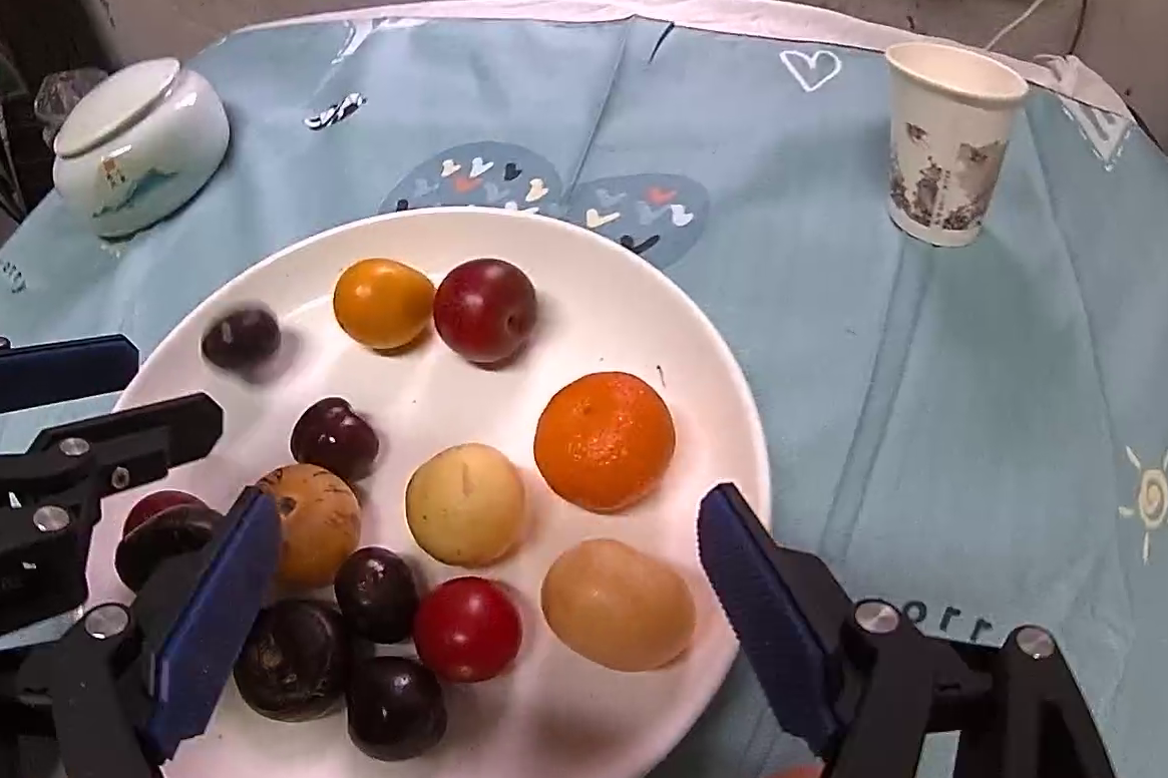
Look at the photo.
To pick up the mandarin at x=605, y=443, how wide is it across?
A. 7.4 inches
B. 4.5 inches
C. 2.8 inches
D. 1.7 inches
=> D
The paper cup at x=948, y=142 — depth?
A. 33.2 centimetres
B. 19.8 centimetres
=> B
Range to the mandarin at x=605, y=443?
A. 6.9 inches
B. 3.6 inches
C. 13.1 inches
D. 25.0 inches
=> A
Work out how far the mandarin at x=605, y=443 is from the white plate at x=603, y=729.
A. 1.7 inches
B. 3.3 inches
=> B
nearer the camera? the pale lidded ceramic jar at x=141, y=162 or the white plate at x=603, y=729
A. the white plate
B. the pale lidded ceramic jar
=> A
